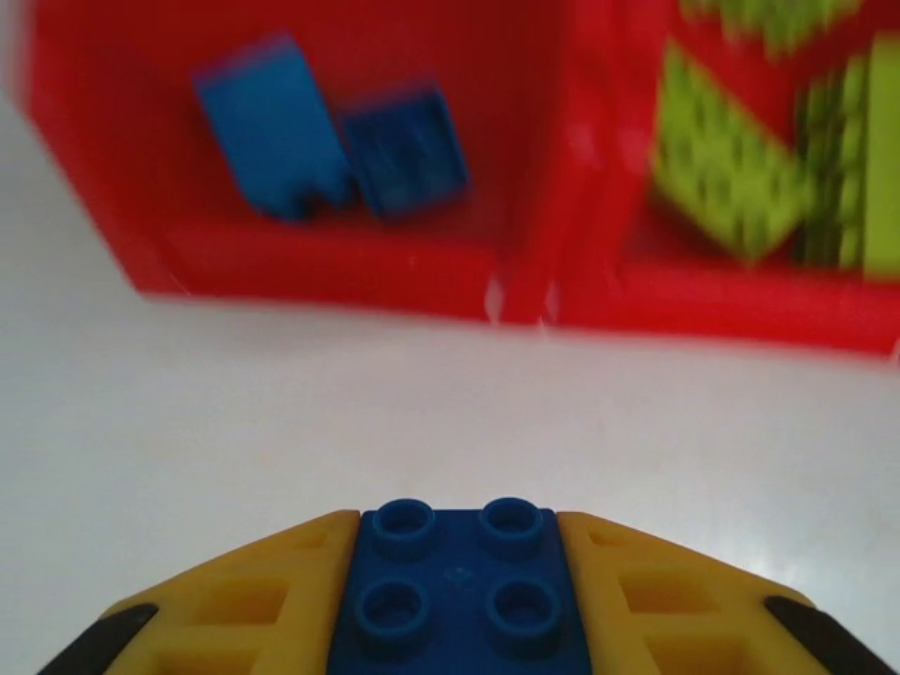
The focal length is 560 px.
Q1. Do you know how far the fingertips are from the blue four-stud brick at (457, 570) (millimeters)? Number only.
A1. 24

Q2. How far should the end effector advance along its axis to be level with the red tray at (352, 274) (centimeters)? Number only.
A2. 7.5

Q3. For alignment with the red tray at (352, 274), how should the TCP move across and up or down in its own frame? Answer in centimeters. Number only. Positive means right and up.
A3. (-2.9, 2.1)

